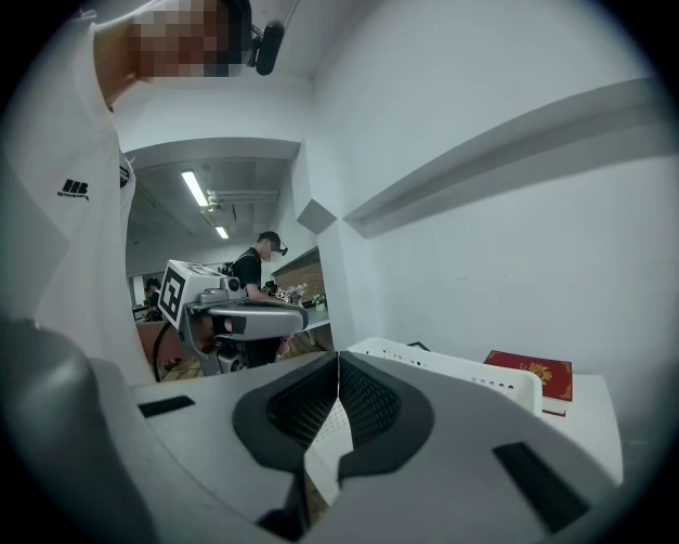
[request] Find the distance between the surface at (464, 165) and the camera. (in m)
[reply] 0.47 meters
[request] how far away is the surface at (209, 249) from the surface at (281, 215)
(in m)
[reply] 3.46 meters
[request] depth from camera for the surface at (324, 280)
(in m)
[reply] 1.43 meters
[request] From where the camera stands, is the surface at (214, 250) or the surface at (281, 215) closer?
[reply] The surface at (281, 215)
[request] What's the z-distance of the surface at (209, 249) from the camera? (in m)
[reply] 4.56 meters
[request] depth check: the surface at (355, 267) vs the surface at (459, 352), which is farther
[reply] The surface at (355, 267)
[request] How far off is the surface at (459, 352) from the surface at (464, 165)? (in m)
[reply] 0.79 meters
[request] What is the direct line distance between the surface at (355, 267) and the surface at (214, 250)? (in m)
[reply] 5.55 meters
